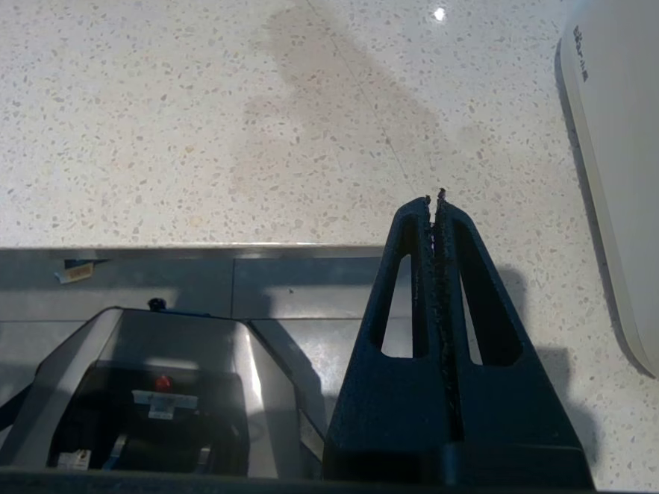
Need depth of the point at (551, 192) from the camera. (in centimeters) Approximately 28.3 centimetres
checking depth order, the point at (13, 126) or the point at (636, 280) nearer the camera? The point at (636, 280)
The point at (467, 47) or the point at (336, 357): which one is nearer the camera? The point at (467, 47)
dist the point at (570, 207) to the point at (467, 47) (centimeters)? Approximately 12.4 centimetres
Estimate depth: the point at (418, 71). (in centimeters) Approximately 30.5 centimetres
What's the z-distance of the point at (570, 207) from the camera (centimeters)? Approximately 28.1 centimetres
How far apart, point to point, are the point at (551, 192) and the point at (336, 357) (centimeters)? Approximately 84.1 centimetres
